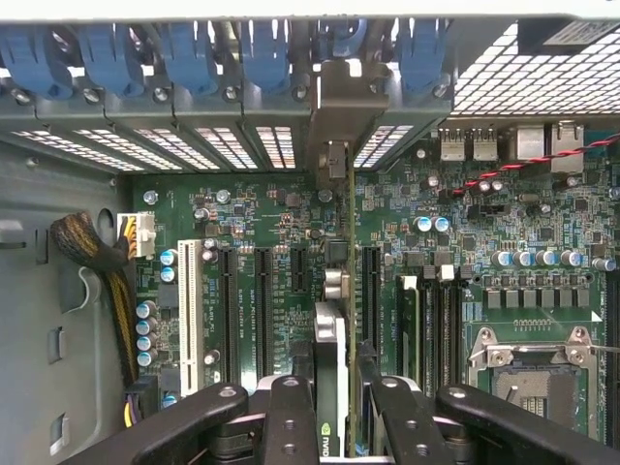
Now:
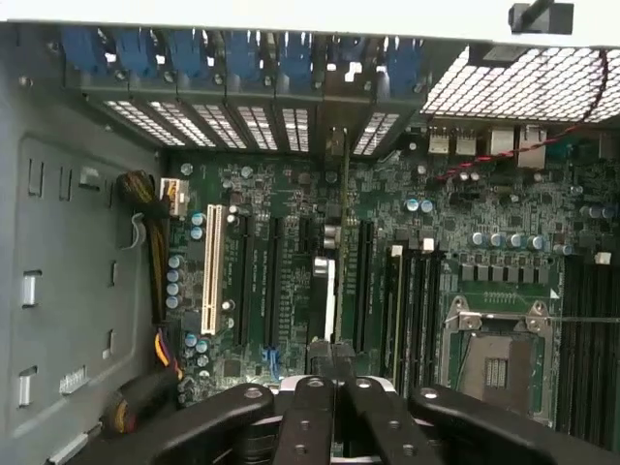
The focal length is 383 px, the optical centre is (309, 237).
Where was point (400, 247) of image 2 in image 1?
[414, 278]
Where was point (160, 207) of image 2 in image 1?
[110, 257]
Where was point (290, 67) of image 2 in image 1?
[259, 72]
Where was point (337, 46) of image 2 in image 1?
[325, 38]
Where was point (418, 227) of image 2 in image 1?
[431, 248]
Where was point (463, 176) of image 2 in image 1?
[483, 186]
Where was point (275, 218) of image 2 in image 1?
[261, 250]
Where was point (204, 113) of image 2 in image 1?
[154, 138]
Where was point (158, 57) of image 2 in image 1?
[71, 68]
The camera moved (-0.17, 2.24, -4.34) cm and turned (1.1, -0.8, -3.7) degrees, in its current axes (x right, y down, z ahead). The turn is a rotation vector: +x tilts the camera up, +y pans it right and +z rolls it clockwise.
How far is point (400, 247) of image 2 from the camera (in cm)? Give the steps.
In image 1: (414, 278)
Lens distortion: small
Corrected for the turn = (414, 278) rotated by (-1.1, 0.8, 3.7) degrees = (417, 293)
Parallax in y = 293 - 247 = 46 px
Pixels from centre = 293 - 237 = 56 px
Depth = (focal length * move down - pixels from centre * move ahead) / parallax = (383 * 2.24 - 56 * (-4.34)) / 46 = (857.92 - (-243.04)) / 46 = 1100.96 / 46 = 23.9 cm
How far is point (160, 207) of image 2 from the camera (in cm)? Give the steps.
In image 1: (110, 257)
Lens distortion: small
Corrected for the turn = (110, 257) rotated by (-1.1, 0.8, 3.7) degrees = (115, 252)
Parallax in x = 115 - 160 = -45 px
Pixels from centre = 115 - 309 = -194 px
Depth = (focal length * move right - pixels from centre * move ahead) / parallax = (383 * (-0.17) - (-194) * (-4.34)) / (-45) = (-65.11 - 841.96) / (-45) = -907.07 / (-45) = 20.2 cm
